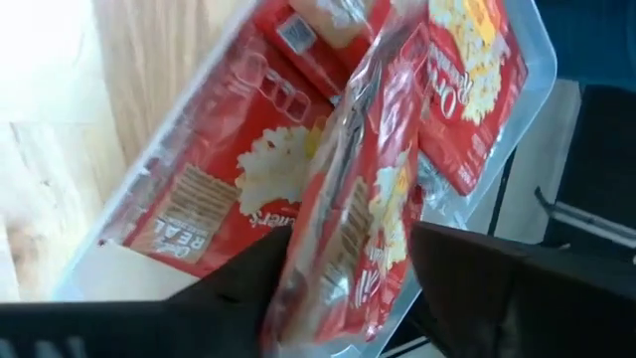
<question>camera to the popcorn bag at (347, 229) distance pls</question>
<answer>~100 millimeters</answer>
<question>camera to the surface at (250, 257) distance pls</question>
<answer>~80 millimeters</answer>
<question>camera to the surface at (401, 134) distance pls</question>
<answer>~111 millimeters</answer>
<question>camera to the surface at (162, 32) distance pls</question>
<answer>~156 millimeters</answer>
<question>camera to the surface at (441, 308) distance pls</question>
<answer>~80 millimeters</answer>
<question>camera to the surface at (298, 253) distance pls</question>
<answer>~90 millimeters</answer>
<question>Please tell me the depth of the surface at (273, 278) as seen from the camera.</question>
<answer>~81 millimeters</answer>
